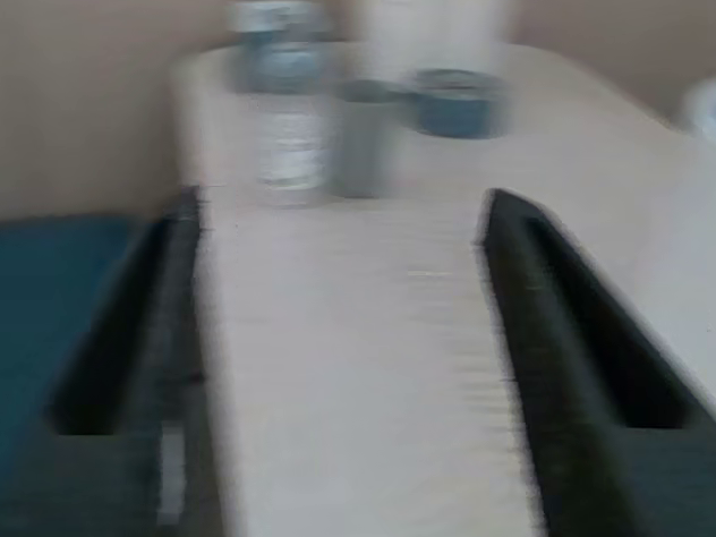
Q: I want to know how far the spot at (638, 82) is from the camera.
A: approx. 157.8 centimetres
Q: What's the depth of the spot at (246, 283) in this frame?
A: approx. 68.5 centimetres
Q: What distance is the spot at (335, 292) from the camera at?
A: approx. 68.6 centimetres
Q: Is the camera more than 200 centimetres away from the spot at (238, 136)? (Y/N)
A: N
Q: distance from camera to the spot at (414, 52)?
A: approx. 107.6 centimetres
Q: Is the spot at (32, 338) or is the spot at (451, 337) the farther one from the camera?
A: the spot at (32, 338)
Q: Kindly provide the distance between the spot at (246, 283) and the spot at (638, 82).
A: approx. 119.2 centimetres
